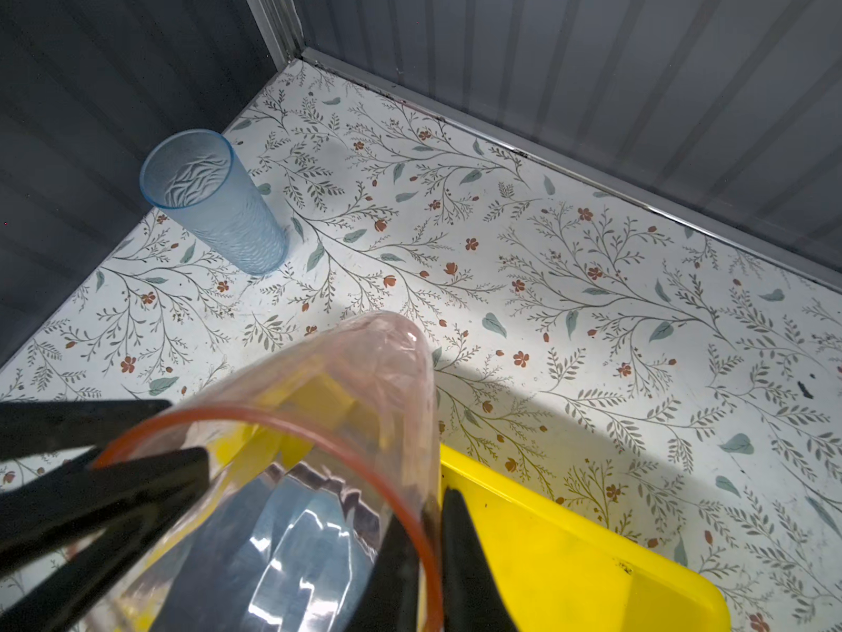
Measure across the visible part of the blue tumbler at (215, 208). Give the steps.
Real size ≈ 7.6 cm
Edges: (195, 236), (245, 169)
Size in pixels = √((245 - 195)² + (236 - 169)²) = 84 px
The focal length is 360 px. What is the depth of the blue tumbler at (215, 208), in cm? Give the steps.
Depth = focal length · real size / size in pixels = 360 · 7.6 / 84 = 32.6 cm
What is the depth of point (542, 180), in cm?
45.9
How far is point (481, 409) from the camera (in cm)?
36.7
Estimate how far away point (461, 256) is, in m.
0.428
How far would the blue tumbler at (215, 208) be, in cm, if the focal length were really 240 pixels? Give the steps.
Depth = focal length · real size / size in pixels = 240 · 7.6 / 84 = 21.7 cm
